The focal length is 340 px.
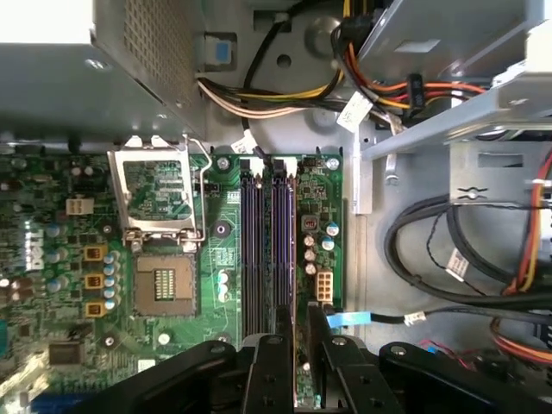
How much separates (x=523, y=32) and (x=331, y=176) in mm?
120

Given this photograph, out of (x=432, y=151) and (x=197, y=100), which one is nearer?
(x=197, y=100)

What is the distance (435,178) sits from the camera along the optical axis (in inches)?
9.45

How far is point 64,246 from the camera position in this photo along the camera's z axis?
0.727 feet

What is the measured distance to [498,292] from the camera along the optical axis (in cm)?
23.8

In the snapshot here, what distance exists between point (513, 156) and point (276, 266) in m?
0.151

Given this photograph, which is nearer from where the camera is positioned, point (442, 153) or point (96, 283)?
point (96, 283)

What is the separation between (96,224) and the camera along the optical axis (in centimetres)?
22.2

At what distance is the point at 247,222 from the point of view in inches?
8.64

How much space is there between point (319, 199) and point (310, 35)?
0.369 ft

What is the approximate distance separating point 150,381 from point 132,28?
102mm

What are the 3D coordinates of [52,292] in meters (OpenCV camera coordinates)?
(-0.148, 0.054, 0.222)

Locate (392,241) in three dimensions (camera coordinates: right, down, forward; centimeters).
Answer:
(8.0, 2.1, 23.6)

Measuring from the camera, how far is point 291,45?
23.1 centimetres

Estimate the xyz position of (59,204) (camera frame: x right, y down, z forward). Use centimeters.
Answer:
(-14.2, -0.4, 22.0)

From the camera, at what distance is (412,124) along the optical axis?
0.212 metres

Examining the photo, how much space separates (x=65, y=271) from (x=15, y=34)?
0.181 m

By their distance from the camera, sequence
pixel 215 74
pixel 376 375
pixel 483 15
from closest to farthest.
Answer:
pixel 376 375 → pixel 483 15 → pixel 215 74

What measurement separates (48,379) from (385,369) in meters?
0.231

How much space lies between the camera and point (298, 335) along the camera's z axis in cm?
22.5

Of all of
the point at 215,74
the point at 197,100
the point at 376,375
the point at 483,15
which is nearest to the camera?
the point at 376,375

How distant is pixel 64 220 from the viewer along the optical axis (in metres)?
0.217
